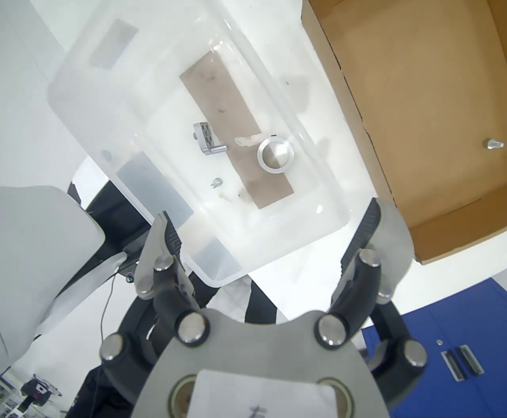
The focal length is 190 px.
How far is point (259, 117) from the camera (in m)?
0.254
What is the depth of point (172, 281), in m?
0.077
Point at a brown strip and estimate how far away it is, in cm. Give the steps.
Pixel: (206, 80)
Endpoints: (196, 62), (278, 200)
Span in pixels = sqrt((278 - 196)^2 + (200 - 62)^2) = 161 px
True span: about 21.6 cm
Distance from the camera = focal length * true span / span in pixels = 190 * 21.6 / 161 = 25.5 cm
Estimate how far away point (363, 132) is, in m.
0.202
